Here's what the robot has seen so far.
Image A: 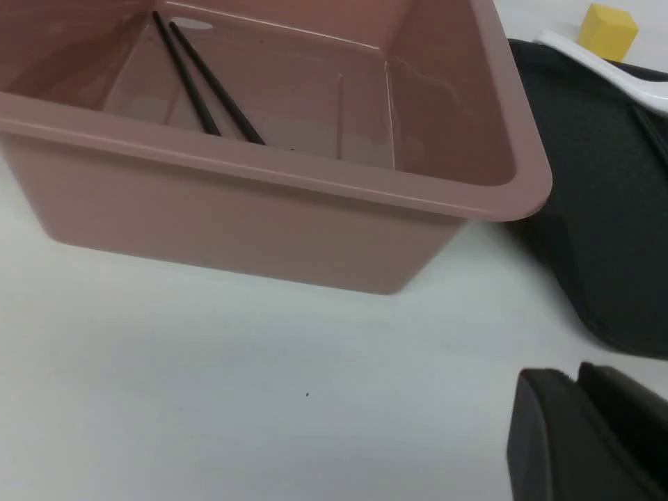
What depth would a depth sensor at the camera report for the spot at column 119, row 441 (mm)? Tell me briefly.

222 mm from the camera.

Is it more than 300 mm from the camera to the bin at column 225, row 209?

no

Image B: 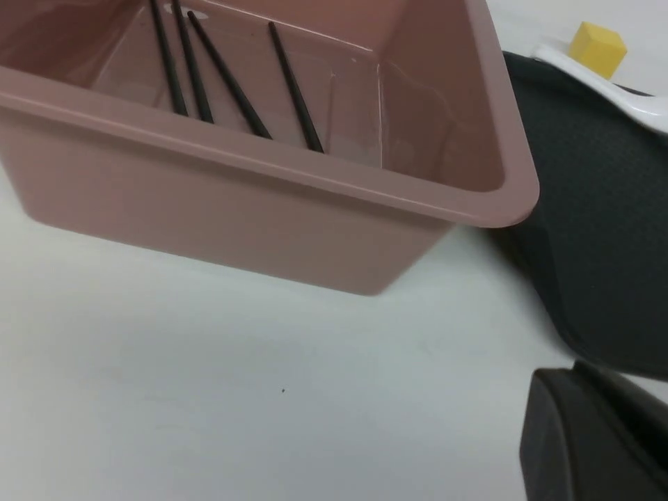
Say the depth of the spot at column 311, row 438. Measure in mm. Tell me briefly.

Close to 244 mm.

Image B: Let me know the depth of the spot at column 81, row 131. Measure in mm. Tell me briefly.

Somewhere near 209 mm.

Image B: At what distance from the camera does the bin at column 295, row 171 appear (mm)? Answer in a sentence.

I'd say 205 mm.

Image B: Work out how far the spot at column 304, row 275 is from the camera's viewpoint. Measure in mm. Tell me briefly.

Approximately 290 mm.

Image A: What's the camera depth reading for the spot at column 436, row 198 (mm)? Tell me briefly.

Close to 213 mm.

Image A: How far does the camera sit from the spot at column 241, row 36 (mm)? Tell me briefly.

Close to 453 mm.

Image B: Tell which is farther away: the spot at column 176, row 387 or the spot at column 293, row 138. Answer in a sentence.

The spot at column 293, row 138 is more distant.

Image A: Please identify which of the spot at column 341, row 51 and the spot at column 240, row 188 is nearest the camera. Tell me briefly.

The spot at column 240, row 188, it seems.

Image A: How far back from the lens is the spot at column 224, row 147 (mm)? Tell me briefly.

Estimated at 203 mm.

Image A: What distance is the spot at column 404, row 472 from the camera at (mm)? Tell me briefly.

Close to 240 mm.

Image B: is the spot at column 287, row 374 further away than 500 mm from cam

no

